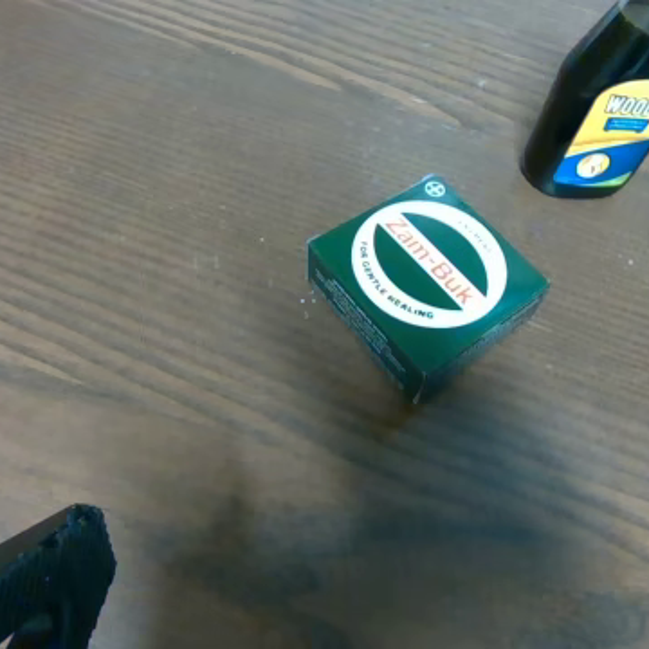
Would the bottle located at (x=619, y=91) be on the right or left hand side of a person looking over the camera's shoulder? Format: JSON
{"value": "right"}
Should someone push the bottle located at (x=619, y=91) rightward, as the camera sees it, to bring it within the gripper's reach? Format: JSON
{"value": "no"}
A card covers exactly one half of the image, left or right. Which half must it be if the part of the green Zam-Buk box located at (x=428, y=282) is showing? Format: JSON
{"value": "left"}
